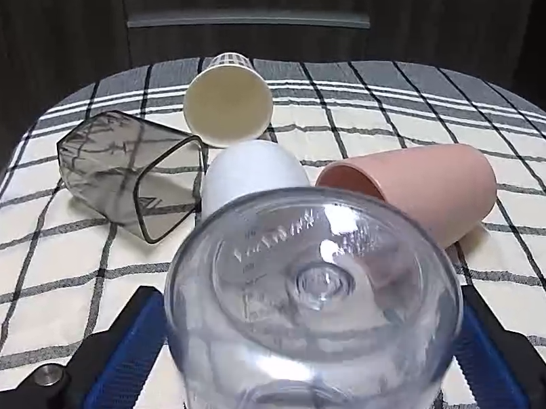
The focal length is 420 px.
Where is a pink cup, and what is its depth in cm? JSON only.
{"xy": [444, 187], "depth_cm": 22.8}
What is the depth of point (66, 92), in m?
1.01
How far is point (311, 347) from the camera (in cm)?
7.6
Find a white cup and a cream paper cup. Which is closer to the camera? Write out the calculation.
White cup: pixel (255, 165), depth ≈ 22.6 cm
Cream paper cup: pixel (229, 101), depth ≈ 33.7 cm
Depths: 22.6 < 33.7
Answer: white cup
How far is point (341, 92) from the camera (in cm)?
45.3
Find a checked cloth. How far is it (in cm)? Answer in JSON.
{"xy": [33, 272], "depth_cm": 22.5}
